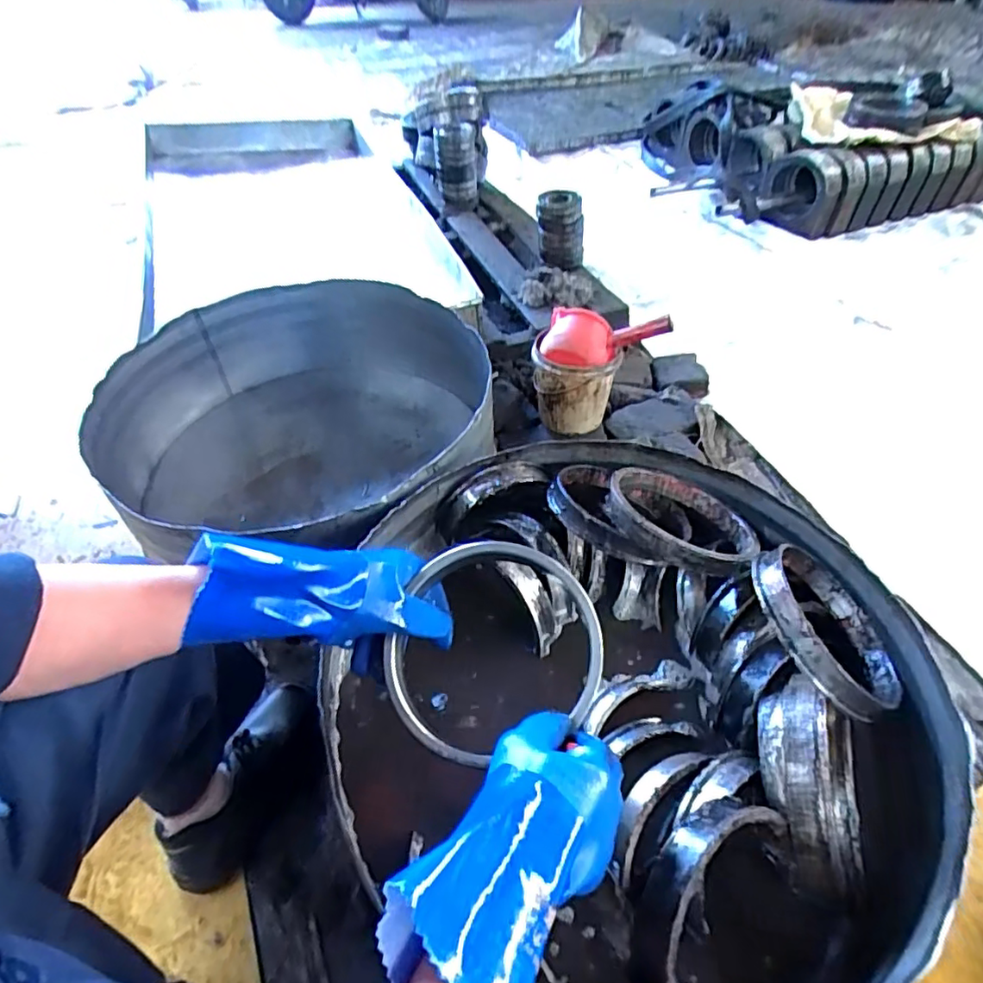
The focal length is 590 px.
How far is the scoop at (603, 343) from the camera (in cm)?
115.6
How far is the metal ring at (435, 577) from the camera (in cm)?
49.6
